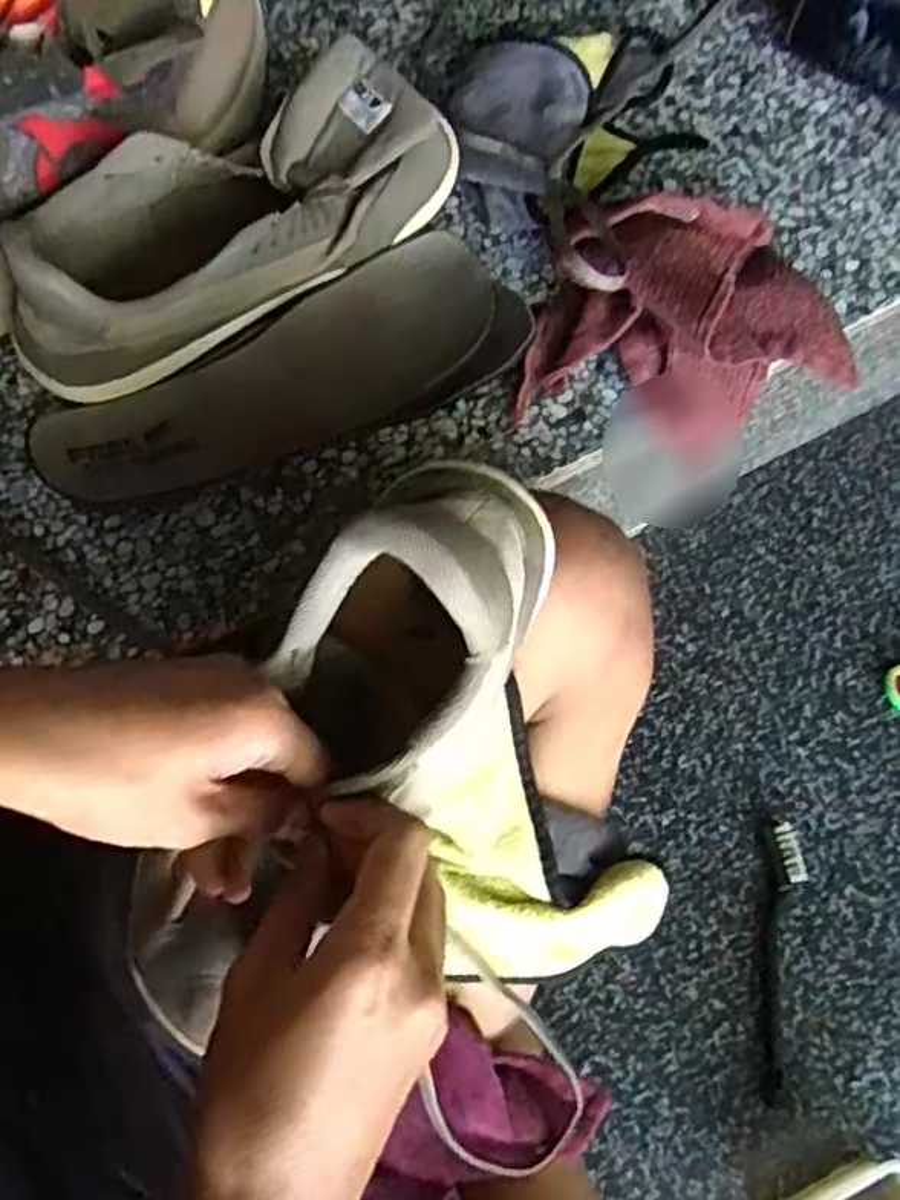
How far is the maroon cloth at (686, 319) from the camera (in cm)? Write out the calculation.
Opposite edges: (523, 358), (855, 362)
True size: about 19.7 cm
Size in pixels = sqrt((855 - 523)^2 + (362 - 358)^2) = 332 px
Focal length: about 890 px
Distance from the camera = focal length * true size / size in pixels = 890 * 19.7 / 332 = 52.8 cm
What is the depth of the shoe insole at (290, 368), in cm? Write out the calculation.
Opposite edges: (55, 488), (492, 280)
True size: about 28.1 cm
Size in pixels = sqrt((492 - 55)^2 + (488 - 280)^2) = 484 px
Distance from the camera = focal length * true size / size in pixels = 890 * 28.1 / 484 = 51.7 cm
